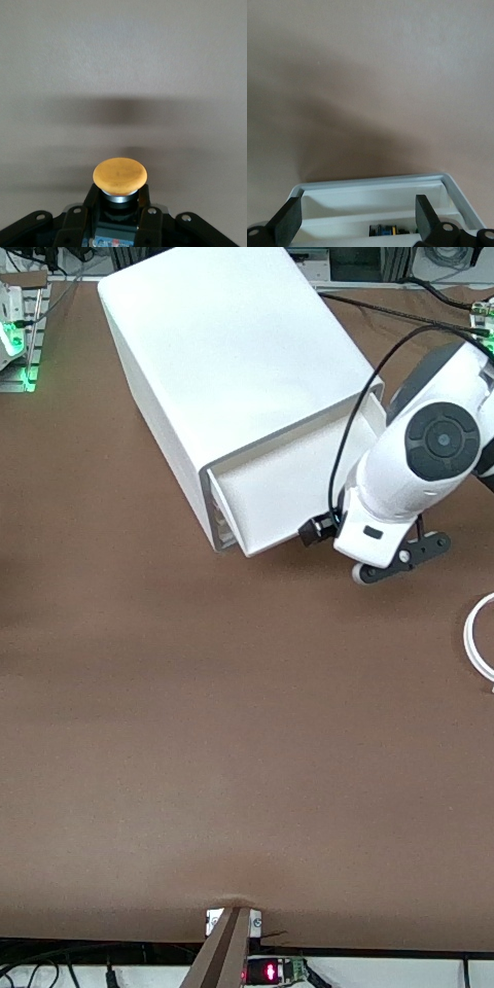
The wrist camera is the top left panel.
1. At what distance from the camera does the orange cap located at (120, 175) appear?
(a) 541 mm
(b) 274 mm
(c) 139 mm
(c)
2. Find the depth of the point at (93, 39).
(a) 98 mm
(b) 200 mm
(b)
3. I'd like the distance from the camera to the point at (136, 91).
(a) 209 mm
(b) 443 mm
(a)
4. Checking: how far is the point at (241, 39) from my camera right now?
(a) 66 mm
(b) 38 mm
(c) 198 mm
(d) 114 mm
(c)
